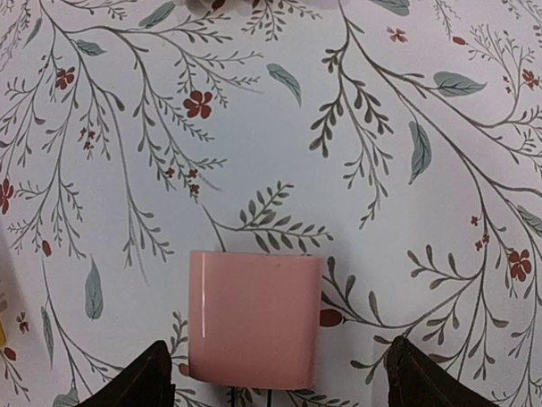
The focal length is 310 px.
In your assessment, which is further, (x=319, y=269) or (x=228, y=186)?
(x=228, y=186)

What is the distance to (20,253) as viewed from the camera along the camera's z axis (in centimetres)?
11.9

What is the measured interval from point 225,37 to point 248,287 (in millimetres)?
114

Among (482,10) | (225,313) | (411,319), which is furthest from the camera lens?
(482,10)

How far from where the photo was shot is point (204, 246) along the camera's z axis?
0.115 meters

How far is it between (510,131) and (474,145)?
28mm

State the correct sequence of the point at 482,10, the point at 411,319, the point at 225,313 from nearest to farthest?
the point at 225,313 → the point at 411,319 → the point at 482,10

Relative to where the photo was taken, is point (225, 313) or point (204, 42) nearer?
point (225, 313)

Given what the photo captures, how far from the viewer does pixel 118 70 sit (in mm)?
131

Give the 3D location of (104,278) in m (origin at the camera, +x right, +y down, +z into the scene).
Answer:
(-0.071, 0.032, 0.115)

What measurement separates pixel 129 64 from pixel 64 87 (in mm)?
43

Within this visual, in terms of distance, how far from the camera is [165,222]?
117 millimetres

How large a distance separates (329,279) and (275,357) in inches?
1.54

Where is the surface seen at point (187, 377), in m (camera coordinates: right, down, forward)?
(-0.034, 0.070, 0.107)

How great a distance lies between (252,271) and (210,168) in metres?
0.051

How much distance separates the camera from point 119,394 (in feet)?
0.196

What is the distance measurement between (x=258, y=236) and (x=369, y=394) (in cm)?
7.9

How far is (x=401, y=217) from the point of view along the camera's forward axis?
0.113 m

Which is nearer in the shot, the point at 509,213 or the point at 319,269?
the point at 319,269

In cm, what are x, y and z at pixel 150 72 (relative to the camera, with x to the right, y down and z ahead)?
(-5.8, -6.3, 13.0)

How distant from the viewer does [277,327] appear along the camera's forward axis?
0.083 metres

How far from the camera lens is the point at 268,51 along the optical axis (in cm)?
12.8

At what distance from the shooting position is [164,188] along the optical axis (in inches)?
4.71
